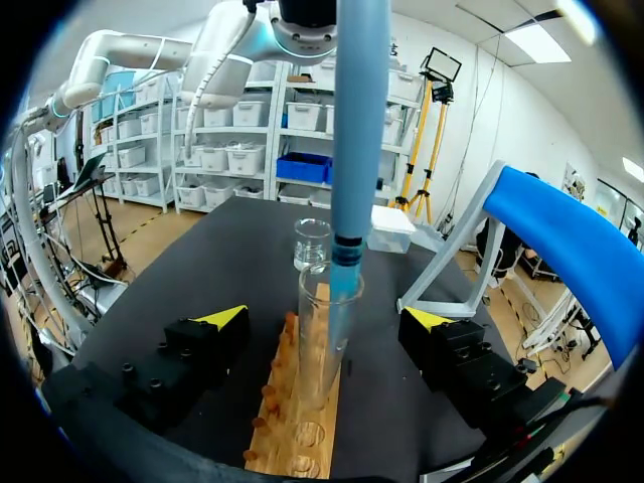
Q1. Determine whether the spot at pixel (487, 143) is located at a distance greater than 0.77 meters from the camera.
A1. yep

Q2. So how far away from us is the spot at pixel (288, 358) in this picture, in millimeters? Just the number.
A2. 213

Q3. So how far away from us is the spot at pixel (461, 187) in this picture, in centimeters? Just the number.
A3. 214.5

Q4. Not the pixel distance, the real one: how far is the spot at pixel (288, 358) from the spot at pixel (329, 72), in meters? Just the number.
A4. 1.889

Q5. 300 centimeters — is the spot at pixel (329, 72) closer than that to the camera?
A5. yep

